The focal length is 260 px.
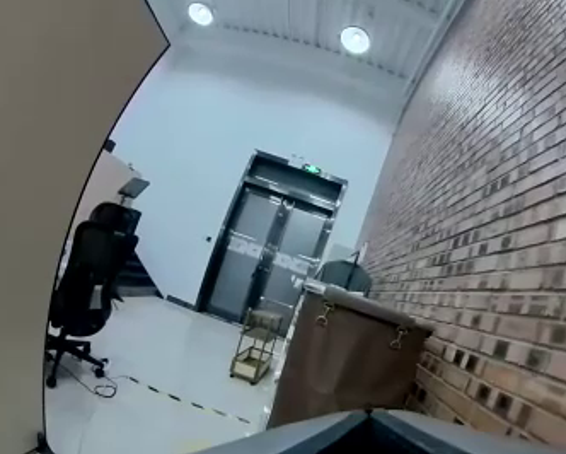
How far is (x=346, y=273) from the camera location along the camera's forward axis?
2.045 meters

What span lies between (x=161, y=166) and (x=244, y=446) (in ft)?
18.130

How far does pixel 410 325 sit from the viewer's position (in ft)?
1.984

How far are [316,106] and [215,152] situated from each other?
208.4 centimetres

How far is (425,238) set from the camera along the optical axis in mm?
1199

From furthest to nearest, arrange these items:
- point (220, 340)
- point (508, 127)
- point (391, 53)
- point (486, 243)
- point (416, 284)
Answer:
point (391, 53), point (220, 340), point (416, 284), point (508, 127), point (486, 243)

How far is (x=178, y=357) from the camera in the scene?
7.230ft

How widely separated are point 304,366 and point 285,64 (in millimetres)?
6091

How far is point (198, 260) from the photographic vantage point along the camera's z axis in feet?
14.738

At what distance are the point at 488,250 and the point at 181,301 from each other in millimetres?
4523

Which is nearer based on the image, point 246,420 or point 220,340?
point 246,420

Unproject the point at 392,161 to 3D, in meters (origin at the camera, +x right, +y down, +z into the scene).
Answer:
(1.568, -1.036, 3.634)

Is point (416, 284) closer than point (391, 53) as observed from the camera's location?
Yes

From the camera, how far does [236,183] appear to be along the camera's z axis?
15.714 ft

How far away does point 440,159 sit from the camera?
141.1 cm

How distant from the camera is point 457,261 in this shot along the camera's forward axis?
0.779m

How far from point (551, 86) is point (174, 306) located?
4.787 metres

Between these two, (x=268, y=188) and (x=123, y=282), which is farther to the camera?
(x=268, y=188)

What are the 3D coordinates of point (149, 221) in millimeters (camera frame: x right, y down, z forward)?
(-2404, -171, 4734)

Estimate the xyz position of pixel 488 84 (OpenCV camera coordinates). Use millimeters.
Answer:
(994, -831, 1046)

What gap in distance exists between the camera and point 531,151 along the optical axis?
555 mm

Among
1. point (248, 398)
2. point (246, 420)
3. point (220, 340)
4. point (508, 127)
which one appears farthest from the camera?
point (220, 340)

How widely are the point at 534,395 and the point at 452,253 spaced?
0.656 metres
